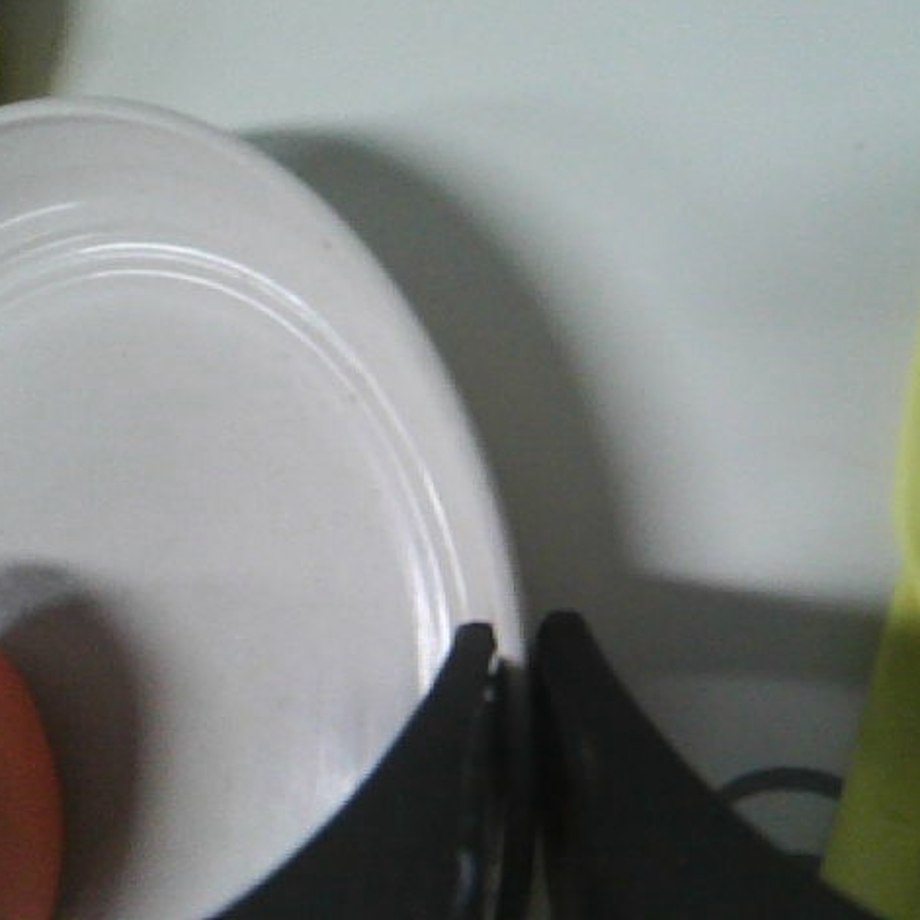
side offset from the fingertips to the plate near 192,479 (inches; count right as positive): -2
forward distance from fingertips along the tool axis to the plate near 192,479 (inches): 2
